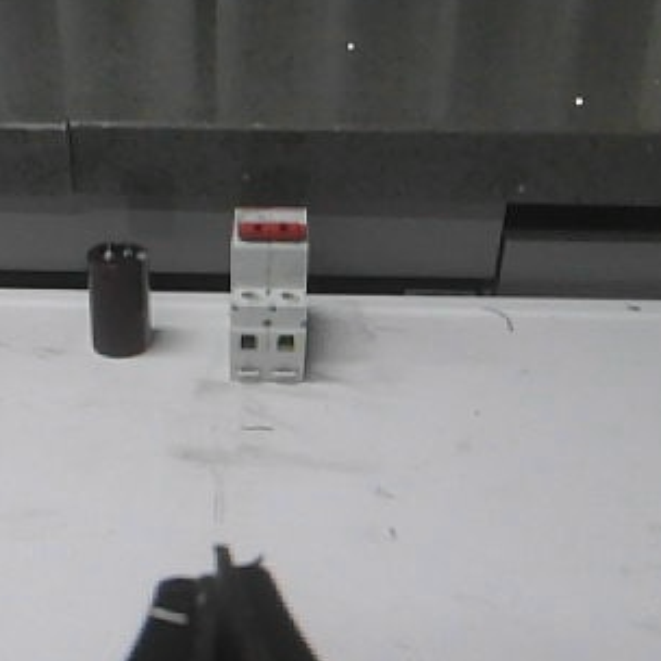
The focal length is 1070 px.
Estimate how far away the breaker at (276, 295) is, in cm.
49.2
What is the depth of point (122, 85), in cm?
60.6
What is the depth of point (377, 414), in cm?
48.3
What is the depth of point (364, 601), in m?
0.379
